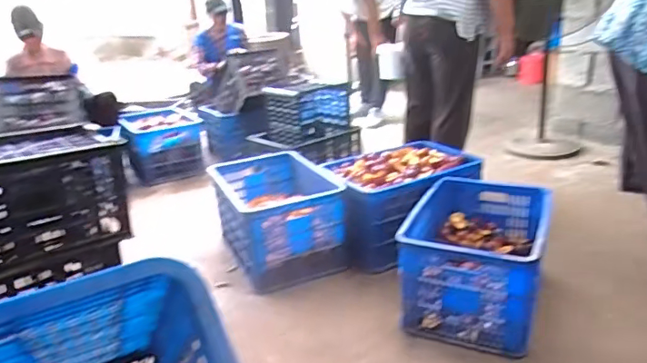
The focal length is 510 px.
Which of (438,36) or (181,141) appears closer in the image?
(438,36)

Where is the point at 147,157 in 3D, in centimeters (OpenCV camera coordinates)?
(-96.4, -13.2, 277.2)

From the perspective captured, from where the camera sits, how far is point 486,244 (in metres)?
1.639

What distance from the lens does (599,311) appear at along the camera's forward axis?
4.843 ft

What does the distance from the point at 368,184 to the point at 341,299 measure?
40.0 centimetres

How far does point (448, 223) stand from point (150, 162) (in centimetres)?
176.1

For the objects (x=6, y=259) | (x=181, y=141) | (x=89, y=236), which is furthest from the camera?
(x=181, y=141)

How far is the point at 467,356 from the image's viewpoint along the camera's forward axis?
1338 millimetres

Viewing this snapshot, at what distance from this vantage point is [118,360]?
0.628m

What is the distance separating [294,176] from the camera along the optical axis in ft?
6.982

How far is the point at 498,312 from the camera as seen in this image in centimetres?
133.7

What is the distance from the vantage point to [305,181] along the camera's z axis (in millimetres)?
2138

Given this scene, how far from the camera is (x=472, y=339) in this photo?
135.2 centimetres

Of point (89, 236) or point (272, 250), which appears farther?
point (272, 250)

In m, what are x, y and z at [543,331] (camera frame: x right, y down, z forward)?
(0.625, 0.427, 1.435)

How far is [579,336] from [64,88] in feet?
8.165

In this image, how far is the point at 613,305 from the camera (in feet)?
4.870

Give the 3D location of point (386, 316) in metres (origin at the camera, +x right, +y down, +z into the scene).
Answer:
(0.193, 0.412, 1.543)

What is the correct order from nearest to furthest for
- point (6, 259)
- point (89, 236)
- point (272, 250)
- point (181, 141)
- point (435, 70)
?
point (6, 259) → point (89, 236) → point (272, 250) → point (435, 70) → point (181, 141)

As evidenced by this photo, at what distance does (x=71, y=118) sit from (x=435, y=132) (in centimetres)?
170.0

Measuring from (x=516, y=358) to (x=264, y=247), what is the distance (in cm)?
81.2

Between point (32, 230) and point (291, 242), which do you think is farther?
point (291, 242)

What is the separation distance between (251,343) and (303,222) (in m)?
0.451
